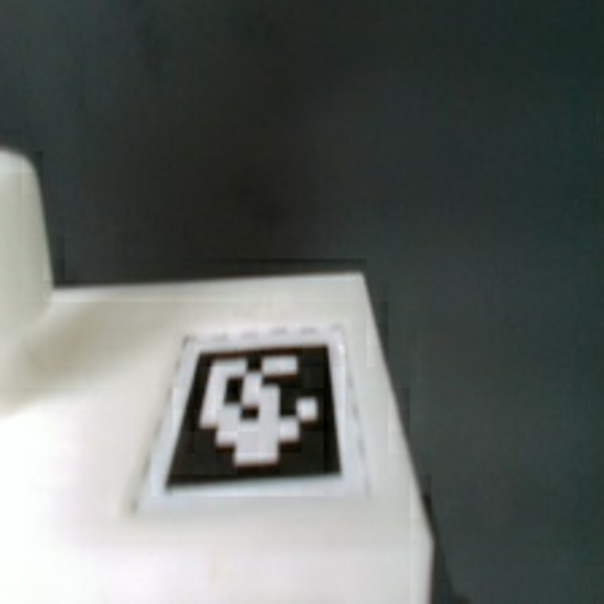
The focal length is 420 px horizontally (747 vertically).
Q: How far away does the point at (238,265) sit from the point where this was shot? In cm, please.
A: It's roughly 13.8 cm from the lens.
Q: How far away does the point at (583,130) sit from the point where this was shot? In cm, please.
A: It's roughly 12.8 cm from the lens.
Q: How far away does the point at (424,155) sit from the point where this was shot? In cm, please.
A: It's roughly 13.0 cm from the lens.
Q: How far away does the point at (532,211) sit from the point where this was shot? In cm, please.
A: It's roughly 13.4 cm from the lens.
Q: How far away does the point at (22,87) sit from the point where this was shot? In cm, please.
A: It's roughly 12.6 cm from the lens.
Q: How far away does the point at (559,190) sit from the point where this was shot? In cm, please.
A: It's roughly 13.2 cm from the lens.
